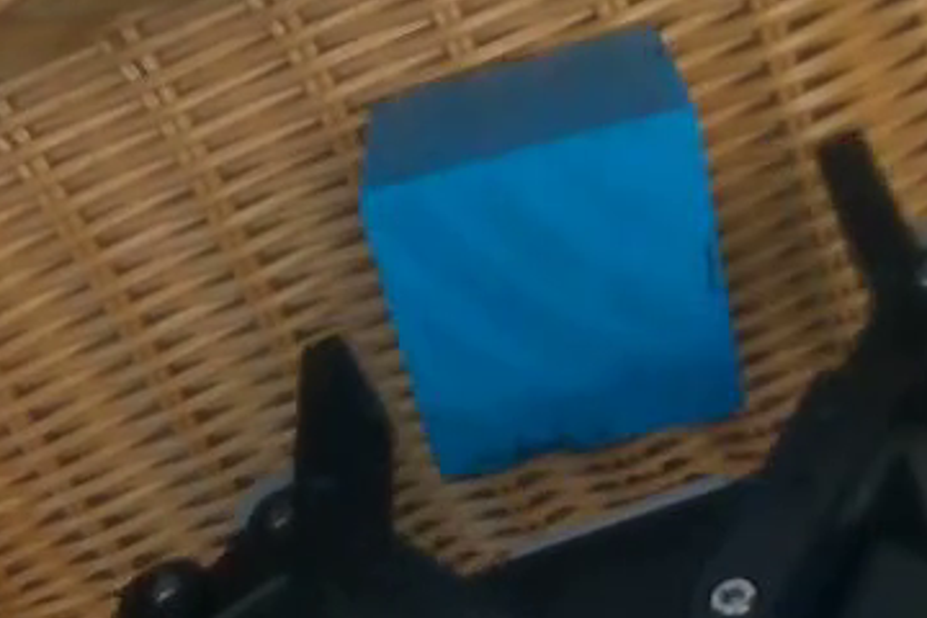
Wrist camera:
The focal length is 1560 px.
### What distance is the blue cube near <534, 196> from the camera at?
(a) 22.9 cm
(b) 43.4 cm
a

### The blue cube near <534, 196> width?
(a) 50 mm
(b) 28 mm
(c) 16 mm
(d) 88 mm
a

